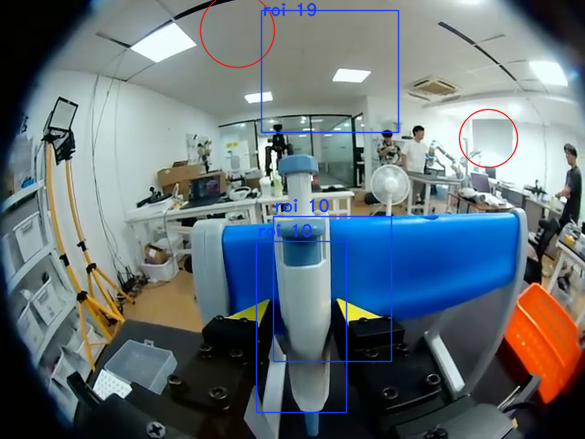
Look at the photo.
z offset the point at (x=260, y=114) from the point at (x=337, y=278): 474.6 cm.
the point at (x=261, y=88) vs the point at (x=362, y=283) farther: The point at (x=261, y=88).
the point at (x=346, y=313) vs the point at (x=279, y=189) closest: The point at (x=346, y=313).
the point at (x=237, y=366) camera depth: 6.0 cm.
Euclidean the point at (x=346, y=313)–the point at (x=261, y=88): 436.2 cm.
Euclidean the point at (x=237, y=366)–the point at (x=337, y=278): 7.5 cm.
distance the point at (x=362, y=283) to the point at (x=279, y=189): 154.0 cm.
